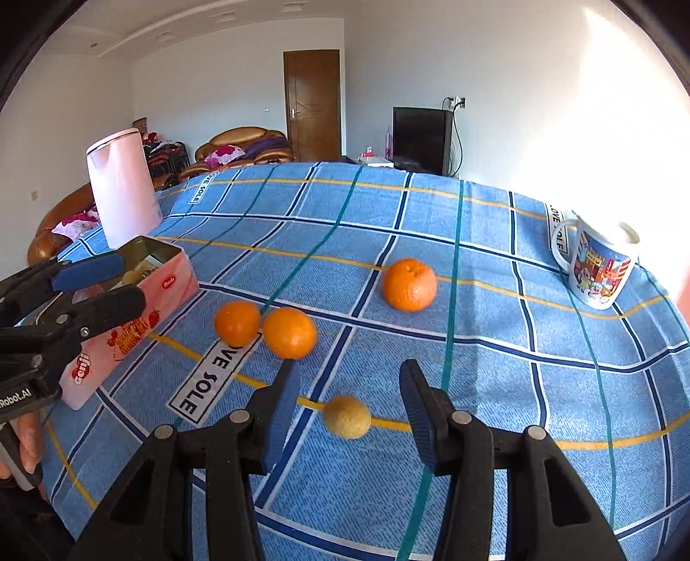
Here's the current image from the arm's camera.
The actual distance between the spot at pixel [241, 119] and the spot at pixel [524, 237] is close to four hundred thirty-four centimetres.
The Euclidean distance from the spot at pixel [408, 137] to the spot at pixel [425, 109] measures thirty-three centimetres.
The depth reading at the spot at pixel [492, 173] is one hundred sixteen centimetres.
